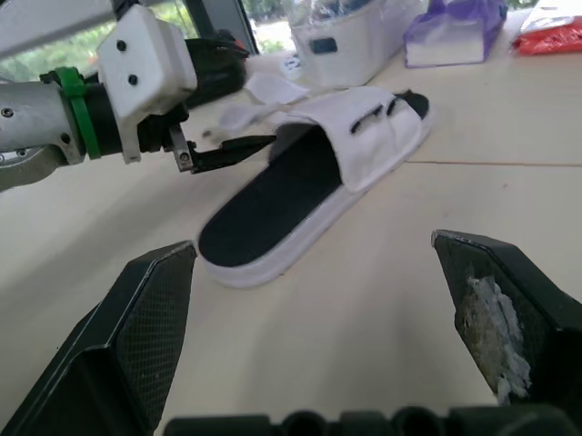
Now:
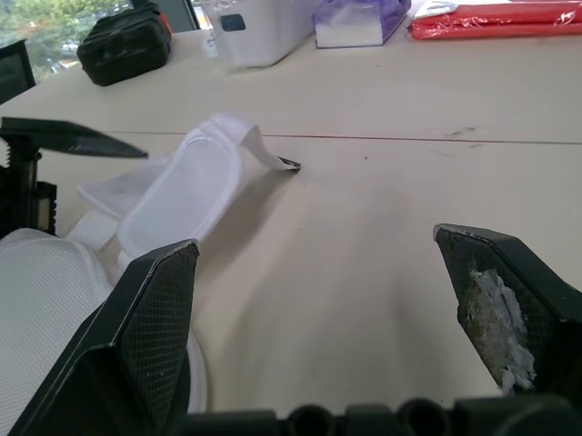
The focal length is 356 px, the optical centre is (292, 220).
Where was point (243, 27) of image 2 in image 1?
[334, 50]
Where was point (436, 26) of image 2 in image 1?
[551, 40]
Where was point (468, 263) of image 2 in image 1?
on the gripper
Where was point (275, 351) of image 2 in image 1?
hidden
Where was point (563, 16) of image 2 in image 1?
out of view
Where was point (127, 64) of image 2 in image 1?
[208, 90]
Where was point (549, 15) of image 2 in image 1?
out of view
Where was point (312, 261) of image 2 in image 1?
hidden
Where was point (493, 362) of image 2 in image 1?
on the gripper
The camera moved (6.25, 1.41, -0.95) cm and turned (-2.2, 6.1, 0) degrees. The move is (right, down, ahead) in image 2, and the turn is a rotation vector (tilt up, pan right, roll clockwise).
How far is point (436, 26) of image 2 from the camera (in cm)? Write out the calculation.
Match in image 1: (551, 40)
Lens distortion: small
Without the rotation = (551, 40) rotated by (2.2, -6.1, 0) degrees = (501, 35)
Disparity in x = 501 − 436 = 65 px
Pixels from centre = 501 − 292 = 209 px
Depth = (focal length × move right − pixels from centre × move ahead) / disparity = (356 × 6.25 − 209 × (-0.95)) / 65 = (2225 − (-198.55)) / 65 = 2423.55 / 65 = 37.3 cm
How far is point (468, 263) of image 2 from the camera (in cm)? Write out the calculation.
Match in image 1: it moves with the camera, so can't triangulate
Depth by eye ≈ 8.4 cm
